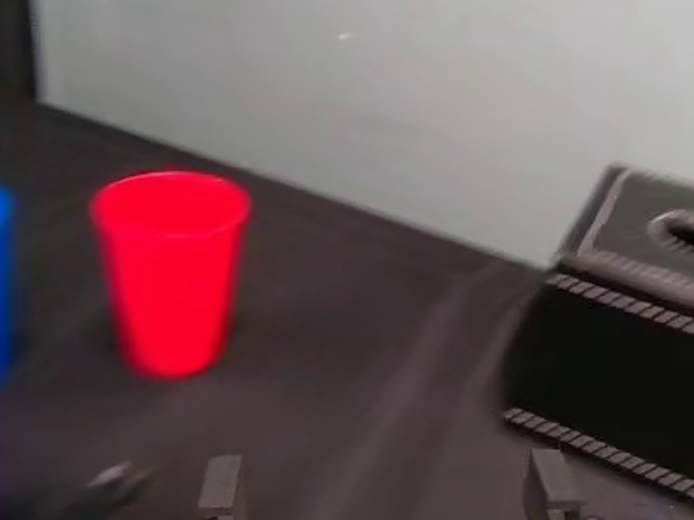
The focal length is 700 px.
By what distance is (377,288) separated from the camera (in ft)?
1.370

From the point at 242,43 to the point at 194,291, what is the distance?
604 mm

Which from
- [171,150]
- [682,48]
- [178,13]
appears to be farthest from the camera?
[178,13]

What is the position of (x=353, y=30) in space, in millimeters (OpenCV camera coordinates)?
(6, -251, 762)

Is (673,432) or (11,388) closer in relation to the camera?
(673,432)

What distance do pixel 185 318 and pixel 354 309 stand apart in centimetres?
12.0

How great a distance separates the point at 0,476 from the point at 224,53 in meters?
0.669

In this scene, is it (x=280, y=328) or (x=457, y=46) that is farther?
(x=457, y=46)

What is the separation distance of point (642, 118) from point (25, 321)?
1.878 ft

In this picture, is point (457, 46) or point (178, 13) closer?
point (457, 46)

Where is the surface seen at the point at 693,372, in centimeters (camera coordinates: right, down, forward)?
(13.5, 4.4, 27.0)

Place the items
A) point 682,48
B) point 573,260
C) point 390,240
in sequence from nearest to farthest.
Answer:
1. point 573,260
2. point 390,240
3. point 682,48

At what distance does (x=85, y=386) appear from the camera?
1.037 ft

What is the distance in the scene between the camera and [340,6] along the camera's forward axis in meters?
0.757

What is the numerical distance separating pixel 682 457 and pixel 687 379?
3.9 centimetres

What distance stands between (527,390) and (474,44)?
491mm

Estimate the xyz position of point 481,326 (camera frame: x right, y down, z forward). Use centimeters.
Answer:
(7.7, 3.8, 39.8)

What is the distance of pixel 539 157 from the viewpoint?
0.727 metres

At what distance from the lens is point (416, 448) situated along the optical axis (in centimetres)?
30.9

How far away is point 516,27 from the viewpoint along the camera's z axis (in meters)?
0.685

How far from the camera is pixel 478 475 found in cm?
30.0

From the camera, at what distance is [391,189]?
822 mm

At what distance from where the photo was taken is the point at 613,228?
0.304 meters
